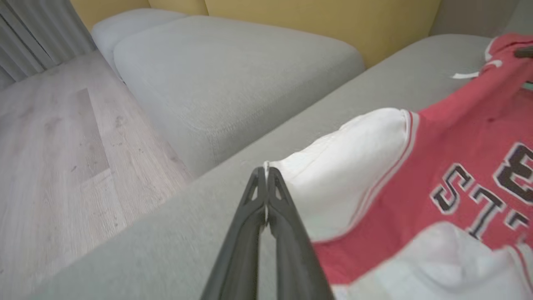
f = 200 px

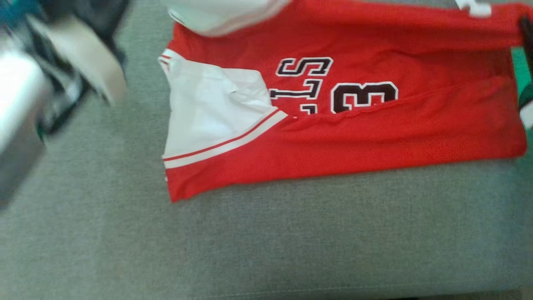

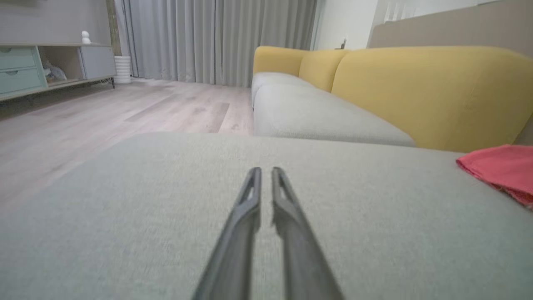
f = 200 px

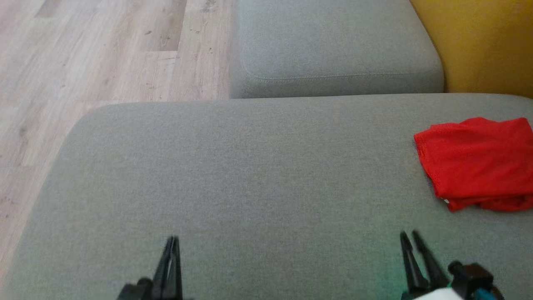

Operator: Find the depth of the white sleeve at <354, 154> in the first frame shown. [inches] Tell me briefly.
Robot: Approximately 5.5 inches.
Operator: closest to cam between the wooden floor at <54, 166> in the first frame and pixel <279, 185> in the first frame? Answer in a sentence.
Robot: Pixel <279, 185> in the first frame is in front.
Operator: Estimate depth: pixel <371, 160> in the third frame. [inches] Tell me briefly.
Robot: About 15.5 inches from the camera.
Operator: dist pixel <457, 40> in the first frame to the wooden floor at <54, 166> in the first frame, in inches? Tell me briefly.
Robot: Looks like 63.7 inches.
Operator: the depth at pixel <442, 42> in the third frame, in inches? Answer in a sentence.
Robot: That's 39.7 inches.
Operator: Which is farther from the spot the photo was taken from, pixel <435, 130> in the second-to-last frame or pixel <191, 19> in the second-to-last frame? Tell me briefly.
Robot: Pixel <191, 19> in the second-to-last frame.
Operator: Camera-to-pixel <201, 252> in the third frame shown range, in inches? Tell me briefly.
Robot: Around 7.6 inches.
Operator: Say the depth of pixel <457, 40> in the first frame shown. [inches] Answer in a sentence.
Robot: The camera is 18.7 inches from pixel <457, 40> in the first frame shown.
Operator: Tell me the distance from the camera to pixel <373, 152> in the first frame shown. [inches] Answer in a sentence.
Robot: It's roughly 5.7 inches from the lens.
